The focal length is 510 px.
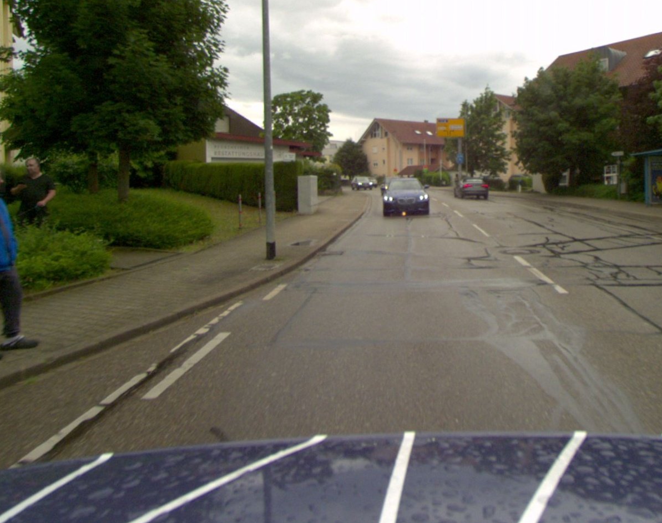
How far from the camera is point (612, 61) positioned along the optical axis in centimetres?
3363

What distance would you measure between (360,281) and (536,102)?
27529 millimetres

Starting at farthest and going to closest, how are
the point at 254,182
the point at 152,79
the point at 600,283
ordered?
the point at 254,182
the point at 152,79
the point at 600,283

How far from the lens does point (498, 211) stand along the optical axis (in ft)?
80.6

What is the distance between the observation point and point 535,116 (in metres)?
28.9

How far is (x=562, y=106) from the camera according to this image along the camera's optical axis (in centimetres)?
2900

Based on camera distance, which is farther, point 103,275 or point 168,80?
point 168,80

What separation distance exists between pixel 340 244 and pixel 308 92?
142 ft

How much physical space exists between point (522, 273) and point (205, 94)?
7851 millimetres

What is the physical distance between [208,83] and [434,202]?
24317mm

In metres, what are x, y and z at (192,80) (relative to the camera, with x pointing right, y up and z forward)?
(-2.97, 4.00, 11.27)

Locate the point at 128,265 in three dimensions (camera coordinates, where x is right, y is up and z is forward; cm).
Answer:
(-352, 0, 992)

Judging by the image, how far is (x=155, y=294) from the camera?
26.3 feet

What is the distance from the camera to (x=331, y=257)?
10879mm

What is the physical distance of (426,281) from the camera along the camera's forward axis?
8905mm

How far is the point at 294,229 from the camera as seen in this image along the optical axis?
616 inches

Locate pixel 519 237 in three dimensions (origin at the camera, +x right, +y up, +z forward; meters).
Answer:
(5.43, 0.65, 13.89)

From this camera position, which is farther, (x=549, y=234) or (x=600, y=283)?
(x=549, y=234)

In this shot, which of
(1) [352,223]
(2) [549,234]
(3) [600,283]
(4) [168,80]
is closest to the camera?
(3) [600,283]

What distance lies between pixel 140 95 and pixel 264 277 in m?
4.90

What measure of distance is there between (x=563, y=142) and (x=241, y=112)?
46.7 m

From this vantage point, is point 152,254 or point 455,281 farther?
point 152,254

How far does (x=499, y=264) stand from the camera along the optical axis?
9919 millimetres
